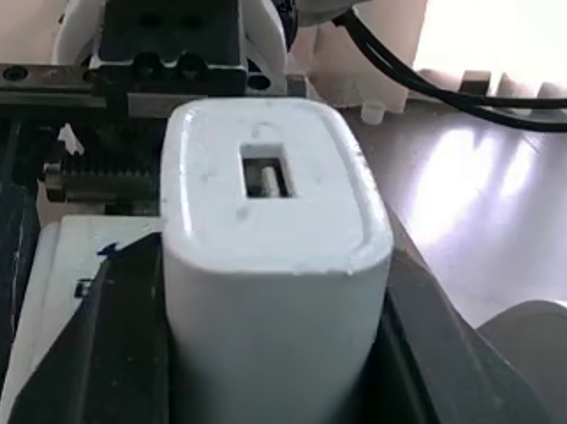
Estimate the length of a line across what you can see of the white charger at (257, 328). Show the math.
True size ≈ 2.0 cm
Opposite edges: (171, 328), (375, 328)
Apparent size = 375 - 171 = 204 px
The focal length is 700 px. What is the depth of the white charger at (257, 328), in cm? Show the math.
Distance = focal length * true size / apparent size = 700 * 2.0 / 204 = 6.9 cm
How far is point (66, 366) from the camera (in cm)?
6.7
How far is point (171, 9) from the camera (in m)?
0.165
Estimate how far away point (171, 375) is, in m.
0.072
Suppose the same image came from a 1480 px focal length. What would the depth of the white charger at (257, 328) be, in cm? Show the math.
Distance = focal length * true size / apparent size = 1480 * 2.0 / 204 = 14.5 cm
